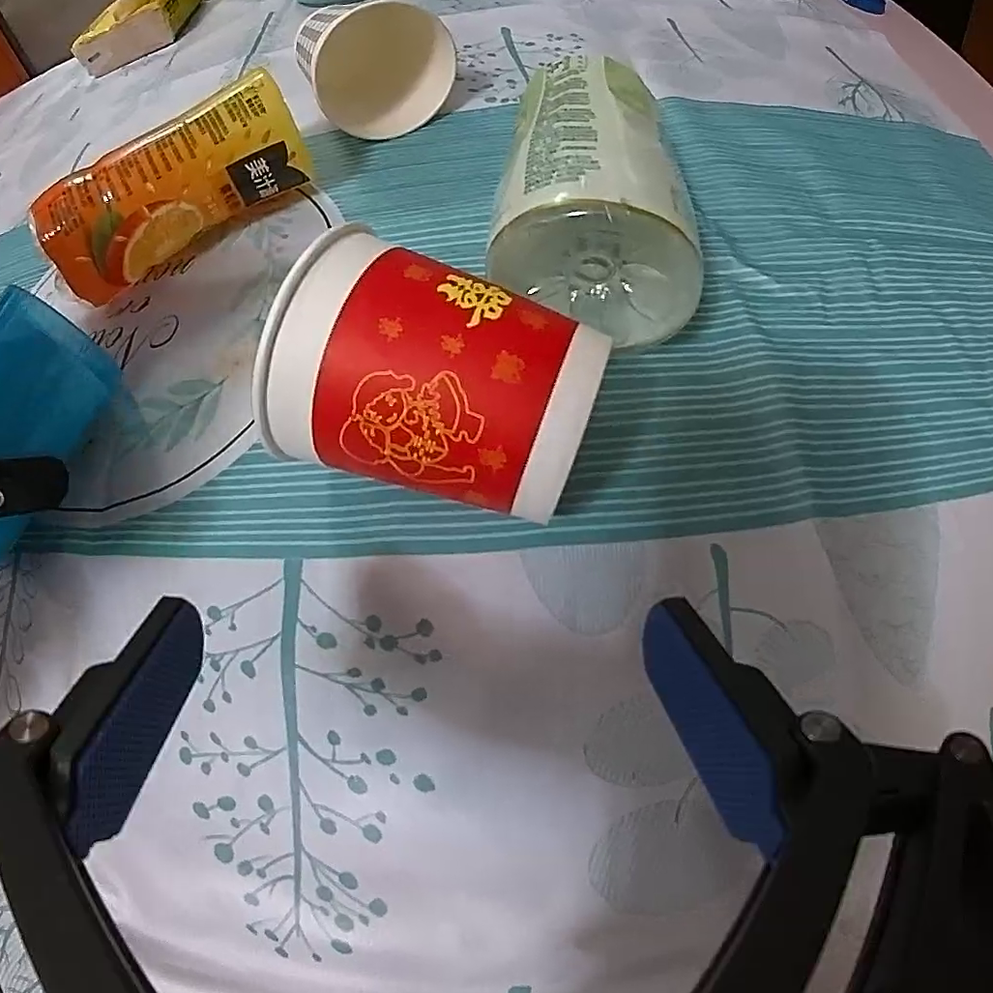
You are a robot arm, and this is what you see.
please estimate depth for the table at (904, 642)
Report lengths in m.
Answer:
0.125 m
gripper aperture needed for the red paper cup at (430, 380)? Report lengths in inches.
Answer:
3.0 in
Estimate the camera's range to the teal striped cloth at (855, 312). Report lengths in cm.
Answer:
17.7 cm
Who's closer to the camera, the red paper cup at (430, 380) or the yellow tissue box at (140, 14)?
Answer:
the red paper cup
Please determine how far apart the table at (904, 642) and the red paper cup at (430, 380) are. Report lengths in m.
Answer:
0.160 m
